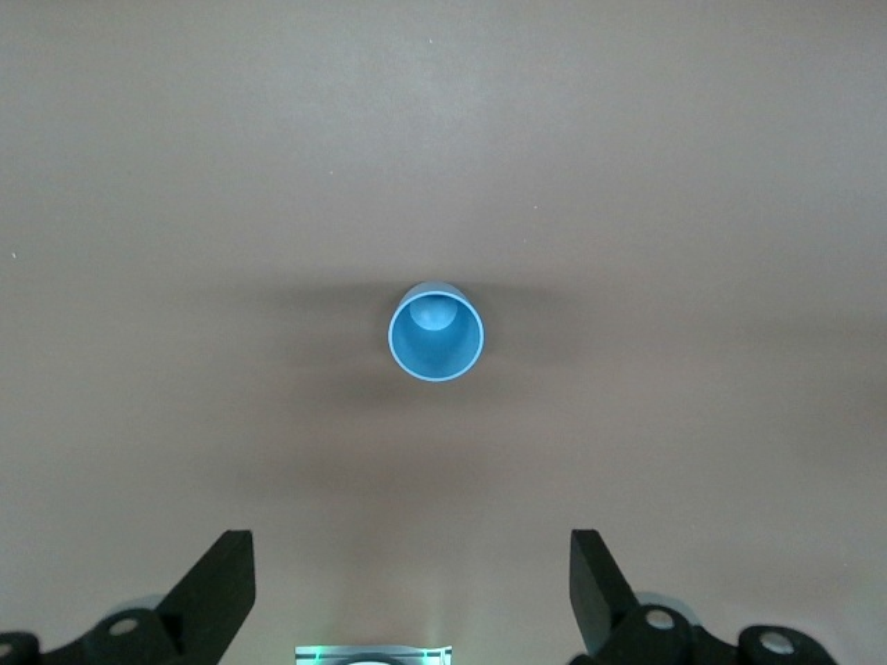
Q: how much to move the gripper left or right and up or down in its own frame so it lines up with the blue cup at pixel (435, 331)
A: left: 0.3 cm, up: 3.5 cm
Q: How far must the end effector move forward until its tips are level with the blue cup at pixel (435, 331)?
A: 38.9 cm
